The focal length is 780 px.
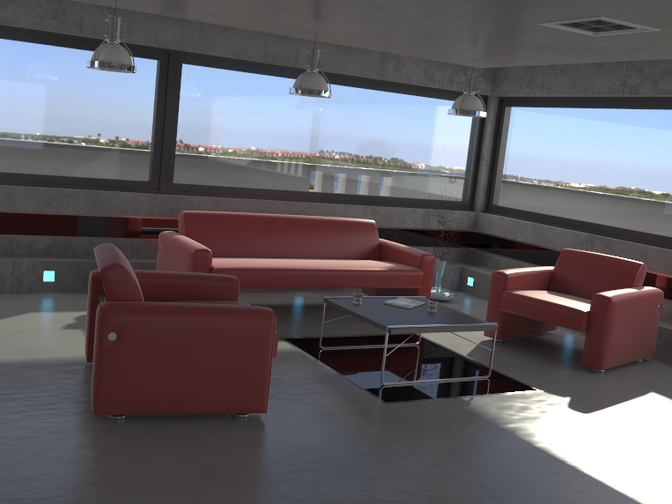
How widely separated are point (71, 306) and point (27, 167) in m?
1.59

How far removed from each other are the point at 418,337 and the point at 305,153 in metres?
2.85

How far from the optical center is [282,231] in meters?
7.94

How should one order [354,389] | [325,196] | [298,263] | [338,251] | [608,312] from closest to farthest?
[354,389] < [608,312] < [298,263] < [338,251] < [325,196]

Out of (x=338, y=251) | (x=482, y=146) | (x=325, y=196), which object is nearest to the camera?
(x=338, y=251)

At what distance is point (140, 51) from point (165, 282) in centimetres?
344

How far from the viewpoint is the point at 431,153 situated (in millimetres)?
9907

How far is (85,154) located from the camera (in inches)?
306

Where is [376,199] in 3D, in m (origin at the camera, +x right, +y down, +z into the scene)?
(0.49, -0.64, 9.55)

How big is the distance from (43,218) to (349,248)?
3126 millimetres

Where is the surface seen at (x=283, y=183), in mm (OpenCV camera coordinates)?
(-609, -785, 8945)

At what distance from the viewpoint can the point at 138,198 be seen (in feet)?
26.2

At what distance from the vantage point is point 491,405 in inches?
216

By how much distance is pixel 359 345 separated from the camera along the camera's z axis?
664 cm

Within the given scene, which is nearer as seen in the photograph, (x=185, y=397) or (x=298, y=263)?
(x=185, y=397)

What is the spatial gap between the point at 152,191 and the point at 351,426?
168 inches

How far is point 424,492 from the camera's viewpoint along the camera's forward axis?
398cm

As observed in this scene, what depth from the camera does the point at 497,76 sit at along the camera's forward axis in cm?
997

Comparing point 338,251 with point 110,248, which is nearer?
point 110,248

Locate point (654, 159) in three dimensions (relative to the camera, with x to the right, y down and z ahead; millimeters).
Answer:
(3264, -946, 8190)

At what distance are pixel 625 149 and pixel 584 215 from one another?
34.6 inches

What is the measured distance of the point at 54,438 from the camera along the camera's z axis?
408 cm

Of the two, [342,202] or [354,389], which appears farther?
[342,202]
